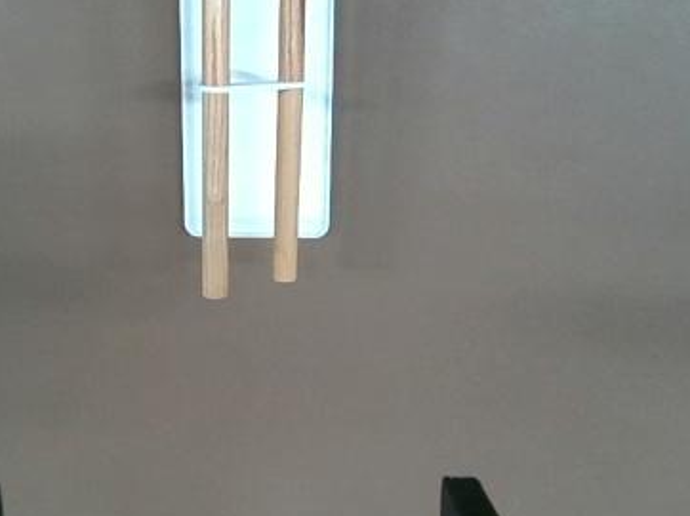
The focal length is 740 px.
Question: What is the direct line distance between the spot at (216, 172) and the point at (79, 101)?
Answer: 166 mm.

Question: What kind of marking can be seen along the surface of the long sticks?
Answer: Lengthwise grain lines

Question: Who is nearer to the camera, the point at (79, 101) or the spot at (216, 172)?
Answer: The spot at (216, 172).

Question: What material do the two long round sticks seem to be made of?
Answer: Wood

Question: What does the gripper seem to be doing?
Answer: Approaching the items on the surface

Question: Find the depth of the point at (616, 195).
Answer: 560 mm.

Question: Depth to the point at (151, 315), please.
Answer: 555 mm.

